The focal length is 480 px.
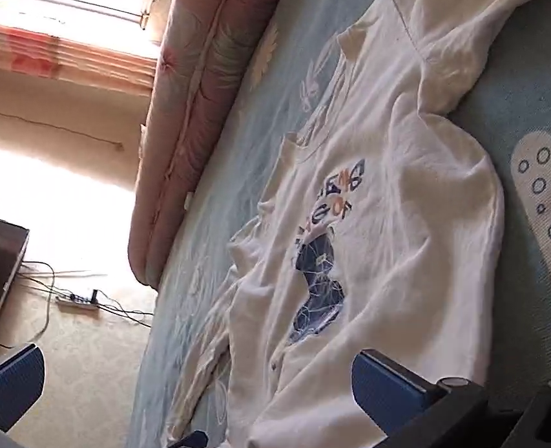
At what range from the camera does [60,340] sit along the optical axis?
6.571ft

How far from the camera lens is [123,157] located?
2.873 metres

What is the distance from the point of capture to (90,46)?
8.317 feet

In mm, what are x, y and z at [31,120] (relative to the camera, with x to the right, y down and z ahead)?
(-1550, -687, 2777)

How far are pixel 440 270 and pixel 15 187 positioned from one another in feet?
8.743

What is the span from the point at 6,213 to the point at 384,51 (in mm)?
2441

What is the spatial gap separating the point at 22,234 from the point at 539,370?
2408mm

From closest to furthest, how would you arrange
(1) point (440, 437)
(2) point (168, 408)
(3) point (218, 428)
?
(1) point (440, 437), (3) point (218, 428), (2) point (168, 408)

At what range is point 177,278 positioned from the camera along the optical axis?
1249mm

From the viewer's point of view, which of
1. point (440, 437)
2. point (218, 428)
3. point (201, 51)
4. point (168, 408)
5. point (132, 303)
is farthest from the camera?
point (132, 303)

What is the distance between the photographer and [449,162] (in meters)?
0.259

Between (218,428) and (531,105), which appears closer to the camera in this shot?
(531,105)

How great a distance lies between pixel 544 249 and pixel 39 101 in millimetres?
3241

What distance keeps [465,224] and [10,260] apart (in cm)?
226.3

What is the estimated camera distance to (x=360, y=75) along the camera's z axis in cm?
41.9

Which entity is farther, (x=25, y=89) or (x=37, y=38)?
(x=25, y=89)

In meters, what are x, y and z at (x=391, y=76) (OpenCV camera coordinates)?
(0.092, -0.113, 0.355)

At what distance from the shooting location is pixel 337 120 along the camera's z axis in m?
0.452

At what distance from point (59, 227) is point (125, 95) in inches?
40.36

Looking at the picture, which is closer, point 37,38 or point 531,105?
point 531,105

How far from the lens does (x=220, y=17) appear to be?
1013 mm

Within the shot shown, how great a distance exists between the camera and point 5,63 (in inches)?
103.03

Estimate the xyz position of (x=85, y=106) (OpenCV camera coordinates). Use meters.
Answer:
(-1.230, -0.784, 2.932)
